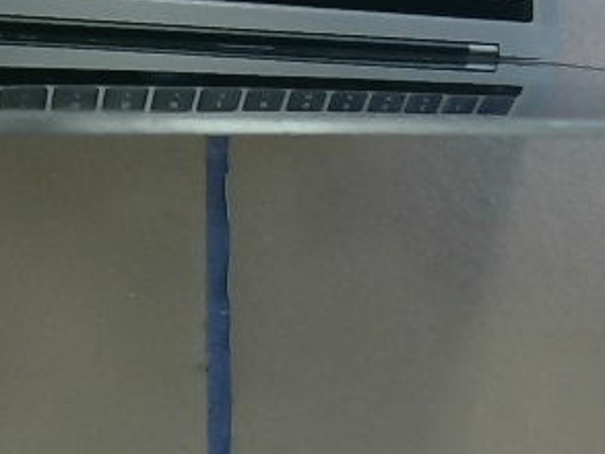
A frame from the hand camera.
In camera coordinates, pixel (314, 320) has a depth of 38.8 cm.
The z-distance from the camera to pixel (418, 312) is 41.2 cm.
From the viewpoint of this photo, pixel (302, 292) is 38.5 cm away.
